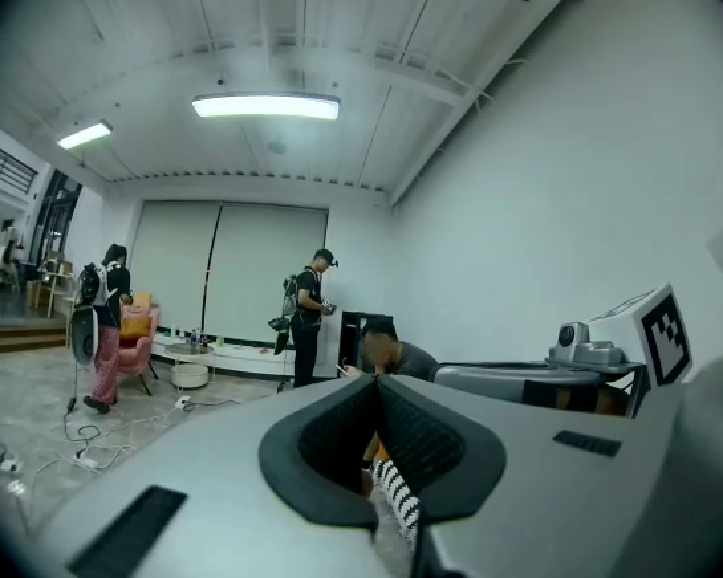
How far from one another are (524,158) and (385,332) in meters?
1.447

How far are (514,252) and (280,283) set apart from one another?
3031 mm

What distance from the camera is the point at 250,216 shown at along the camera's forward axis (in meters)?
3.061

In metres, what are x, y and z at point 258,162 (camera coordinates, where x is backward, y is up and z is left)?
(-2.453, 1.824, 1.539)

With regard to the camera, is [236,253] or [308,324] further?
[236,253]

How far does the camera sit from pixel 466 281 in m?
1.454

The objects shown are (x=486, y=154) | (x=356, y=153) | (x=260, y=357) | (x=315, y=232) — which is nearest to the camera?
(x=486, y=154)

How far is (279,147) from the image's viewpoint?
1688 millimetres

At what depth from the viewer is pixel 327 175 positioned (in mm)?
2827

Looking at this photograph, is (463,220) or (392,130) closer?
(463,220)

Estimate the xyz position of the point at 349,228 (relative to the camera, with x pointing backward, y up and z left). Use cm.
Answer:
(-317.2, 98.3, 20.0)

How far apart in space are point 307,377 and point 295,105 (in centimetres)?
266.8

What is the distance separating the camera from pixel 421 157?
1.925 metres

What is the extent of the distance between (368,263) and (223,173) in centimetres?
283.5

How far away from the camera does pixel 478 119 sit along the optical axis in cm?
120.5

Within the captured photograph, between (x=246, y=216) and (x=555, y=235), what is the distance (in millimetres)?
3853

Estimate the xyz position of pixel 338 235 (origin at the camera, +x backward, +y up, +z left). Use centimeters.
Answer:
(-313.7, 86.1, 36.7)

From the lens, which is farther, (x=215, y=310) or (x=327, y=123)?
(x=215, y=310)

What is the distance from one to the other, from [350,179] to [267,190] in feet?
4.483

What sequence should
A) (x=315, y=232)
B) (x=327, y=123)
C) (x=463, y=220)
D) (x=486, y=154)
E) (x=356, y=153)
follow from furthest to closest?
1. (x=315, y=232)
2. (x=356, y=153)
3. (x=327, y=123)
4. (x=463, y=220)
5. (x=486, y=154)

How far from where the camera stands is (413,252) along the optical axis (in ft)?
8.313

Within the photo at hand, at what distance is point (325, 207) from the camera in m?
3.174

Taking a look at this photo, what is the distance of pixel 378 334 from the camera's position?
136.1 centimetres
